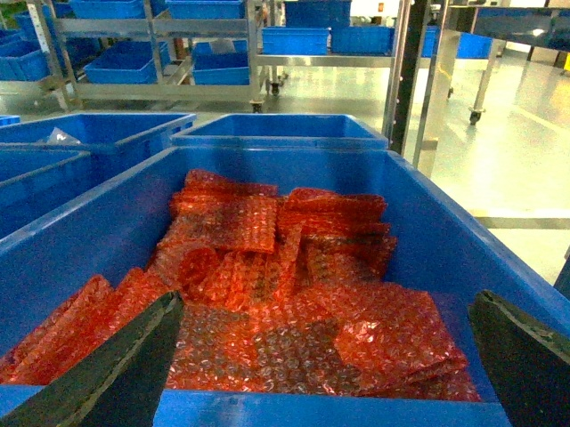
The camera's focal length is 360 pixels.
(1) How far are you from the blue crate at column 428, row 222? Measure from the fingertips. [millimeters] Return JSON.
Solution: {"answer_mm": 282}
